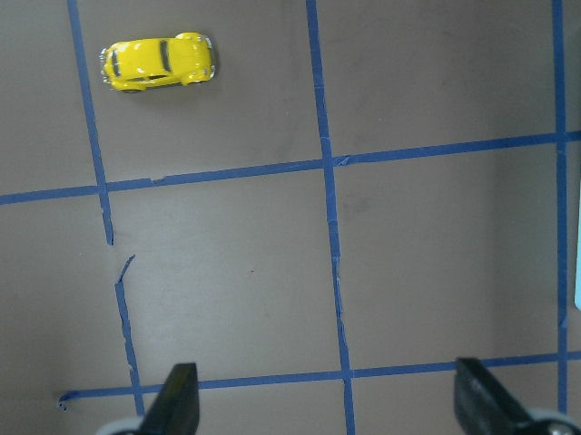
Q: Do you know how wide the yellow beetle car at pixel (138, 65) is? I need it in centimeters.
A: Around 4.4 centimeters, I'd say.
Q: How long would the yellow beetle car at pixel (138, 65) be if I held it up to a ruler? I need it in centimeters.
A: Somewhere around 11.2 centimeters.
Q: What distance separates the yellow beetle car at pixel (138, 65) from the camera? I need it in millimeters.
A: The depth is 407 millimeters.
